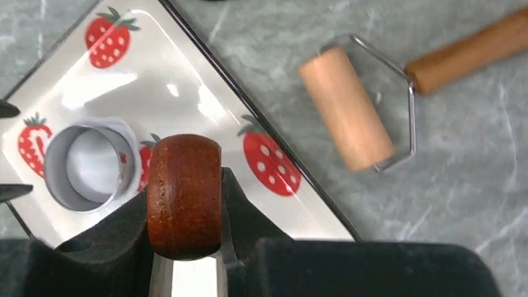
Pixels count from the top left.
[request] What is the length of the wooden roller at <185, 159> at its widest or tallest, whichever is longer in millimeters? Just the number.
[reply] 28
[request] What's the wooden roller at <185, 159>'s width in millimeters? Just the number.
[reply] 16
[request] What's the 3D distance the wooden roller at <185, 159> to the strawberry plate at <130, 69> in millimeters? Just the number.
[reply] 312
[request] Work out how far the strawberry plate is from the camera's viewpoint. I need it in millimeters. Just the number.
[reply] 384
